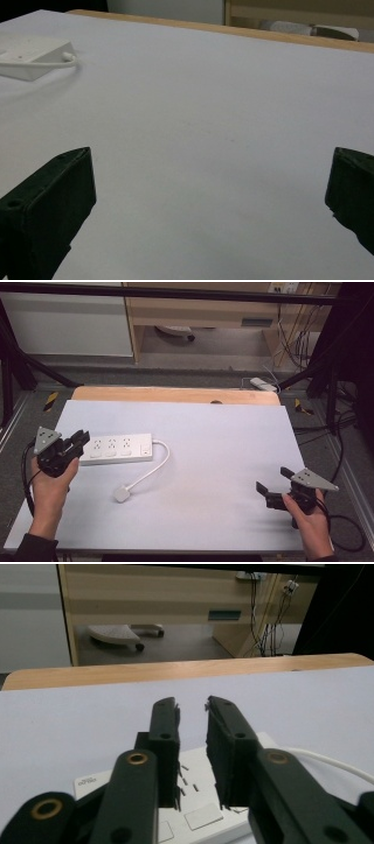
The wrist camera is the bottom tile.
distant one of the power strip at (x=193, y=818), the spot at pixel (x=49, y=769)	The spot at pixel (x=49, y=769).
camera-to-spot at pixel (x=91, y=766) distance	10.1 in.
d(the power strip at (x=193, y=818), the spot at pixel (x=111, y=649))	69.3 in.
the spot at pixel (x=111, y=649) depth	70.9 in.
camera-to-spot at pixel (x=360, y=668) distance	21.6 in.
